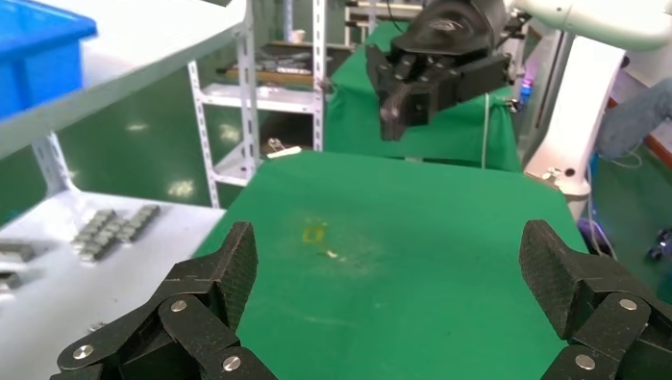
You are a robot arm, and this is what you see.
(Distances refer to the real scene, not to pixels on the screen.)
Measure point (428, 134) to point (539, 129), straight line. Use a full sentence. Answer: A string stretched from point (428, 134) to point (539, 129) would measure 0.67 metres.
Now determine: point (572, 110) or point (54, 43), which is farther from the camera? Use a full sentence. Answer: Seen from the camera, of point (572, 110) and point (54, 43) the further one is point (572, 110).
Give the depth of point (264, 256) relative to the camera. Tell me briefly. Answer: The image puts point (264, 256) at a depth of 0.61 metres.
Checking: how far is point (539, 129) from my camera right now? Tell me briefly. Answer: From the lens, point (539, 129) is about 1.72 metres away.
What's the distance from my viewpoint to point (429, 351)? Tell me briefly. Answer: The image puts point (429, 351) at a depth of 0.47 metres.
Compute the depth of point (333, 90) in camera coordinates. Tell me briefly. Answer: The depth at point (333, 90) is 1.36 metres.
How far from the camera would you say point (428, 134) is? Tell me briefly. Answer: Point (428, 134) lies at roughly 1.35 metres from the camera.
